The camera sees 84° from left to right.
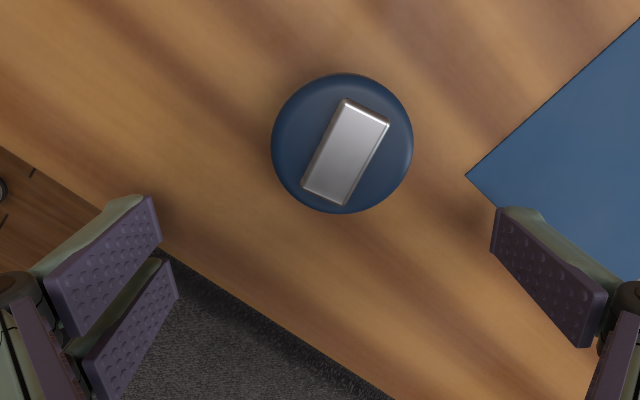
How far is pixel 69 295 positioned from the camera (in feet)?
0.275

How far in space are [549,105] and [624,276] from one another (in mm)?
94

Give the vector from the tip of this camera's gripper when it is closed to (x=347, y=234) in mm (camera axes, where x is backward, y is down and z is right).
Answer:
(-20, 0, 9)

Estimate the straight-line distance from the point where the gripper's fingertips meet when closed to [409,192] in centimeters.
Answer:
3.9

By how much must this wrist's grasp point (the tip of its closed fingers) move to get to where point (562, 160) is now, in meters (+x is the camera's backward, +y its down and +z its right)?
(-0.006, -0.030, 0.091)

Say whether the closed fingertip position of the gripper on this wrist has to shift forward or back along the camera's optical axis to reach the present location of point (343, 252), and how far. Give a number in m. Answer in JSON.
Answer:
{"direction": "forward", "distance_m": 0.024}

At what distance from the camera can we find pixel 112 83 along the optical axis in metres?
0.125

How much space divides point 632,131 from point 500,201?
5.2 centimetres

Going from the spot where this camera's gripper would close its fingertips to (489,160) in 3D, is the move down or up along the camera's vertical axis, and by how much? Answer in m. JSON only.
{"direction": "up", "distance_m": 0.030}

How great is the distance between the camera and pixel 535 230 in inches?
4.32

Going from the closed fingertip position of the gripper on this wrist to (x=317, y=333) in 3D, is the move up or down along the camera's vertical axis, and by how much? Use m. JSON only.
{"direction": "down", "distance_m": 0.051}

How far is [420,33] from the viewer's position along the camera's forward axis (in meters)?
0.120

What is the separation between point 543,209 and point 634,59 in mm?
60

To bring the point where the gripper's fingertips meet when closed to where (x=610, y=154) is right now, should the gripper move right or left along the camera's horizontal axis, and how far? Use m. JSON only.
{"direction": "right", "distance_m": 0.109}

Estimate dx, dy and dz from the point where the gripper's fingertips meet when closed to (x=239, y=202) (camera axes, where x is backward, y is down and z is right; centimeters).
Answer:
(-1.3, -1.3, -3.6)

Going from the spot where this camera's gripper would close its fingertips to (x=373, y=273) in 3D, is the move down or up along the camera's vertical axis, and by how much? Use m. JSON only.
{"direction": "down", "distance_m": 0.019}

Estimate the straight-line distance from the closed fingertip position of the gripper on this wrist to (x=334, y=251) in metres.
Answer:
0.025

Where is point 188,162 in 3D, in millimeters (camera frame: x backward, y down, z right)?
(-138, -15, -51)

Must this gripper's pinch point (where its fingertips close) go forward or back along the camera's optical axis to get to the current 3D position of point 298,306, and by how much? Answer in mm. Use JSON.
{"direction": "forward", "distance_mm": 36}

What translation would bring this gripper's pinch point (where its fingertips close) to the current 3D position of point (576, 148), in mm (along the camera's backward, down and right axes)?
(-4, -34, 95)
